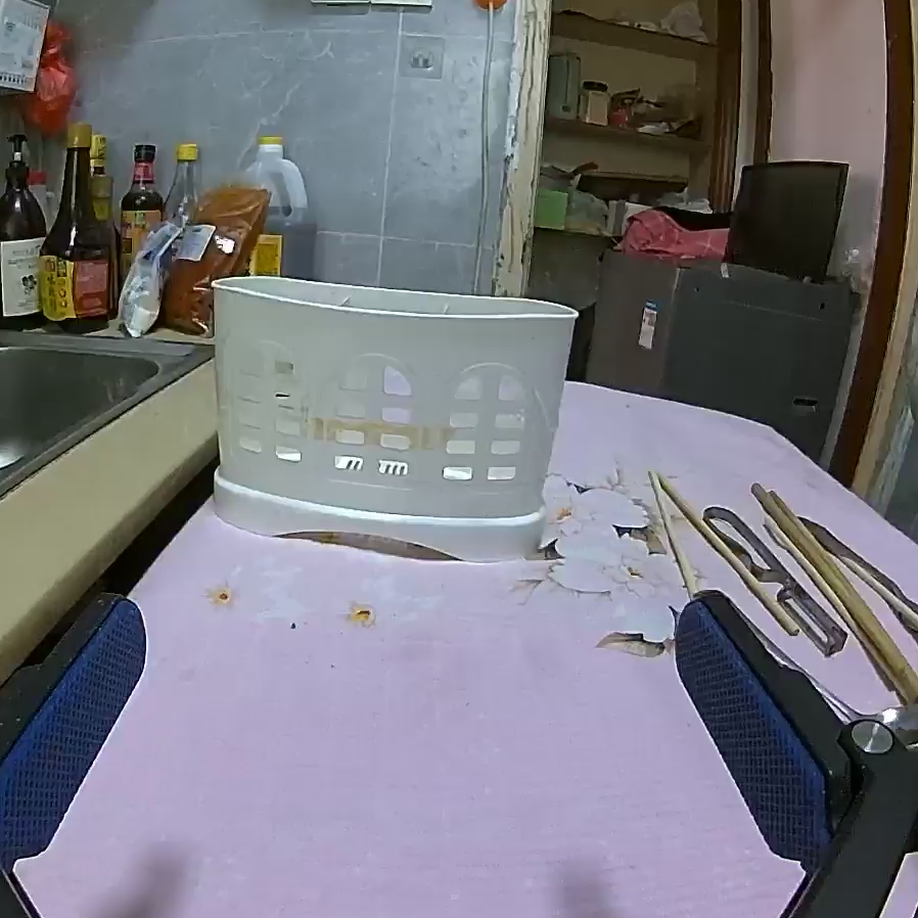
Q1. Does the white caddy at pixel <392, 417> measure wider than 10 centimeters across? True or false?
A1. True

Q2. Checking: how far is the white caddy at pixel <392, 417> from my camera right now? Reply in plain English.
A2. Approximately 30.0 centimeters.

